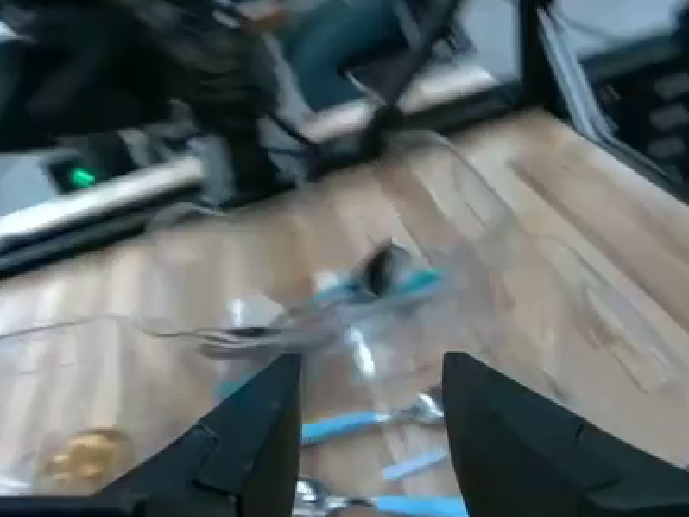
* **extra camera distance the spot at pixel x=59, y=189 compared to the spot at pixel x=406, y=306 (mm):** 1671
* **closest between the spot at pixel x=449, y=123 and the spot at pixel x=265, y=438:** spot at pixel x=265, y=438
* **the spot at pixel x=273, y=370 depth (mm):** 96
